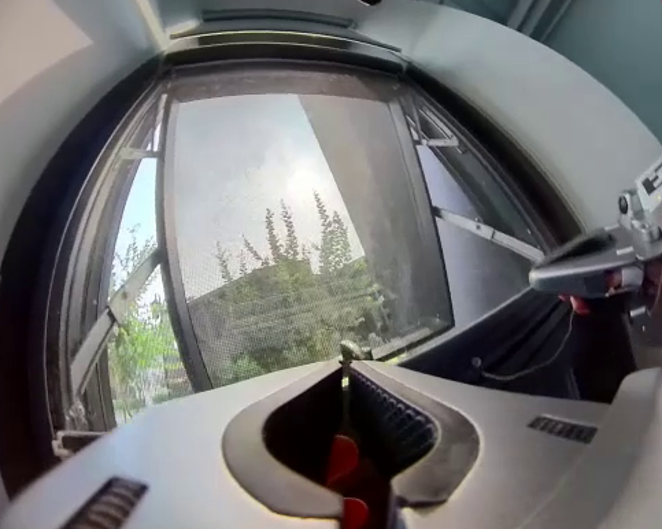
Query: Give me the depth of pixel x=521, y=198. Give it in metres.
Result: About 0.284 metres.
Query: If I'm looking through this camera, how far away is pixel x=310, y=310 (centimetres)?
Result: 47.1 centimetres from the camera.
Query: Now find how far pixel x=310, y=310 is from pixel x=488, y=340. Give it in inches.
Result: Just about 14.7 inches.
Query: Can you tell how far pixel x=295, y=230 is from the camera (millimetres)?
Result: Around 472 millimetres.
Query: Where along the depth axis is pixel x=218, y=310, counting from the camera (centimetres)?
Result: Maybe 41.3 centimetres.
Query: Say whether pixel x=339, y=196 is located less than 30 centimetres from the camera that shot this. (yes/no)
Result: No.
